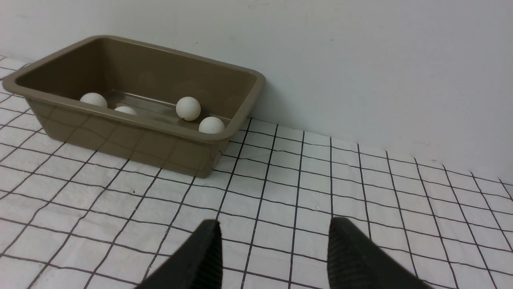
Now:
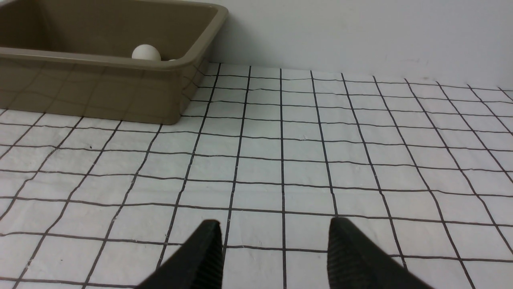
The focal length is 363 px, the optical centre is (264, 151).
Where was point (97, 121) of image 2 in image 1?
[140, 166]
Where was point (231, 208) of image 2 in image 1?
[246, 270]
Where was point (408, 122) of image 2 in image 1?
[411, 205]
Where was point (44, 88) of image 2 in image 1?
[102, 134]
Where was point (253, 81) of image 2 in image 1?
[278, 141]
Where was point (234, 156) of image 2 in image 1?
[253, 219]
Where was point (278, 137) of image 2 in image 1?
[293, 204]
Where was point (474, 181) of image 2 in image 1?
[458, 275]
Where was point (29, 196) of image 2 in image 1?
[81, 234]
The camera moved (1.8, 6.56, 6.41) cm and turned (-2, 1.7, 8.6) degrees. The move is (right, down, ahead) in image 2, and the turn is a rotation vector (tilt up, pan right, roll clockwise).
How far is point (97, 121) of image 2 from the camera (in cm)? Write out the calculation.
Match in image 1: (140, 166)
Lens distortion: small
Corrected for the turn = (140, 166) rotated by (2, -1.7, -8.6) degrees = (131, 173)
Disparity in y = 173 - 121 = 52 px
Pixels from centre = 173 - 151 = 22 px
Depth = (focal length × move down - pixels from centre × move ahead) / disparity = (363 × 6.56 - 22 × 6.41) / 52 = (2381.28 - 141.02) / 52 = 2240.26 / 52 = 43.1 cm
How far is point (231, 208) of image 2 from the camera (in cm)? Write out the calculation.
Match in image 1: (246, 270)
Lens distortion: small
Corrected for the turn = (246, 270) rotated by (2, -1.7, -8.6) degrees = (252, 258)
Disparity in y = 258 - 208 = 50 px
Pixels from centre = 258 - 151 = 107 px
Depth = (focal length × move down - pixels from centre × move ahead) / disparity = (363 × 6.56 - 107 × 6.41) / 50 = (2381.28 - 685.87) / 50 = 1695.41 / 50 = 33.9 cm
